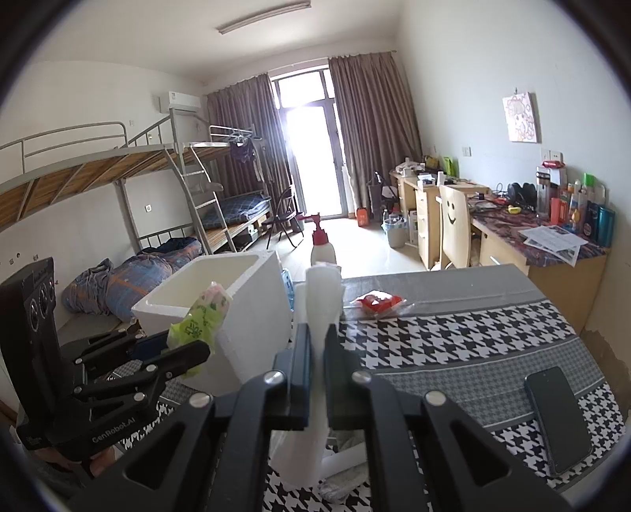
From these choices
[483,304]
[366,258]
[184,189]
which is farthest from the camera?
[366,258]

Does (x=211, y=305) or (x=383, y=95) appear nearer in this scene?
(x=211, y=305)

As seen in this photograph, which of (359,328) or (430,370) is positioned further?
(359,328)

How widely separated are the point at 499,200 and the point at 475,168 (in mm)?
899

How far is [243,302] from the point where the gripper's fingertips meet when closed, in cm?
16.9

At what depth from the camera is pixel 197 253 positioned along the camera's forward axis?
1915 mm

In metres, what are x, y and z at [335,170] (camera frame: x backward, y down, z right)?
(-3.692, -1.590, 0.307)

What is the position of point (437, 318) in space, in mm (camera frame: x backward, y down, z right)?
(-386, 90, 217)

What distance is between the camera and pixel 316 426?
0.091 metres

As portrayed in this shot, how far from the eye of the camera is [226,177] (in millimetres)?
3811

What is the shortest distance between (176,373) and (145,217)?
300.6 cm

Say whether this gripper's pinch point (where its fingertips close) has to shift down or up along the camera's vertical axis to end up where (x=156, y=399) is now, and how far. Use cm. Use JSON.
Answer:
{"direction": "down", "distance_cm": 4.0}

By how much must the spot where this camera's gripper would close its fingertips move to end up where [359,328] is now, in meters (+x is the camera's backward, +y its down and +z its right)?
(-0.281, 0.068, 0.074)

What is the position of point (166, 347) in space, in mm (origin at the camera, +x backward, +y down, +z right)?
(-159, 63, -120)

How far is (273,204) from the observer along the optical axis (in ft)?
12.426

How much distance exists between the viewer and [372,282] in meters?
0.541

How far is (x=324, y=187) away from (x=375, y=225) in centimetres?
111.2

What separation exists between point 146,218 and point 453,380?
312.5 cm

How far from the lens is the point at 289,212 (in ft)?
10.972

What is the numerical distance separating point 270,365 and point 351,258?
7.375ft

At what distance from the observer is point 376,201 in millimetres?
3194

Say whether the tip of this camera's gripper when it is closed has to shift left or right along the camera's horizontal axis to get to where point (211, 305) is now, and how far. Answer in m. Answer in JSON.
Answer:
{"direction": "left", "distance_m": 0.083}

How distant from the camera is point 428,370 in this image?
295 millimetres

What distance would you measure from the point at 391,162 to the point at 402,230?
58.70 inches

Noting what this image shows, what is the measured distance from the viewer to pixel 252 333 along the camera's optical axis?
0.291 metres

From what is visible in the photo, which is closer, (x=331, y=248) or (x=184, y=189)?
(x=331, y=248)

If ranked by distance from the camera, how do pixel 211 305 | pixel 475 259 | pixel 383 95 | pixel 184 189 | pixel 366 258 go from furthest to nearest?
pixel 383 95 > pixel 366 258 > pixel 184 189 > pixel 475 259 > pixel 211 305
